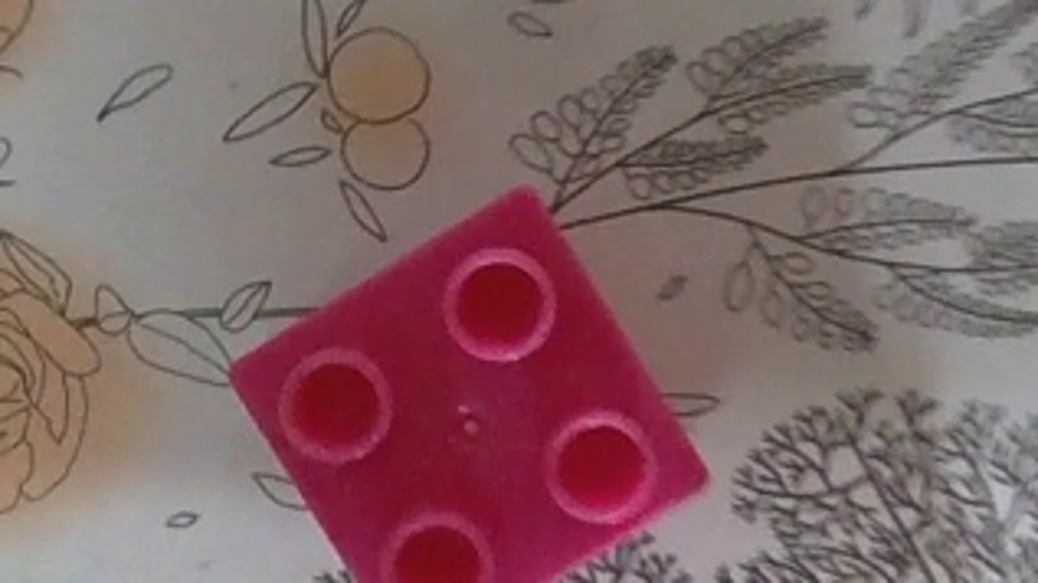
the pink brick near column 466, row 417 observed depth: 11.2 cm
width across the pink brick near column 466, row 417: 3.0 cm
